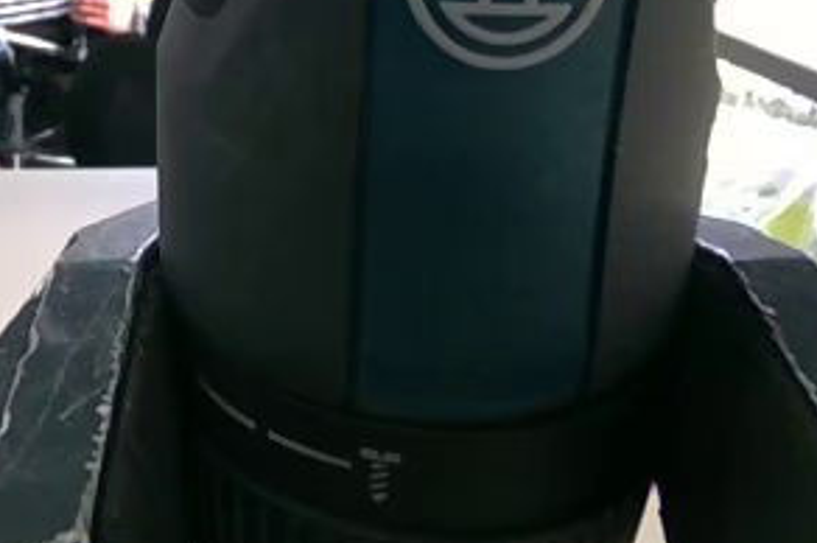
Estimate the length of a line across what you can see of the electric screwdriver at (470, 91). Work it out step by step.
Physical size ≈ 3.5 cm
Edge pixels: (159, 84), (713, 98)
Apparent size = √((713 − 159)² + (98 − 84)²) = 554 px
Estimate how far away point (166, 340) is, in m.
0.078
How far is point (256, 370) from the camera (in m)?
0.073
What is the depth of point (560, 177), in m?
0.065
